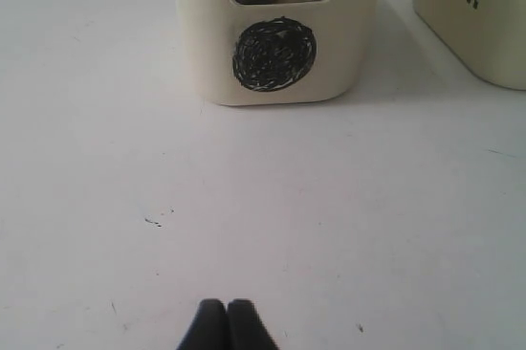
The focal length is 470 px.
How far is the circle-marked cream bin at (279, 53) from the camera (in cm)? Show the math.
Physical size ≈ 15.3 cm
Opposite edges: (186, 52), (364, 52)
Size in pixels = 364 - 186 = 178 px
Distance from the camera = focal length × physical size / size in pixels = 470 × 15.3 / 178 = 40.4 cm
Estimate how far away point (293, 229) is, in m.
0.313
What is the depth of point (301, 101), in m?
0.425
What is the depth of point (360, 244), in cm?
30.2
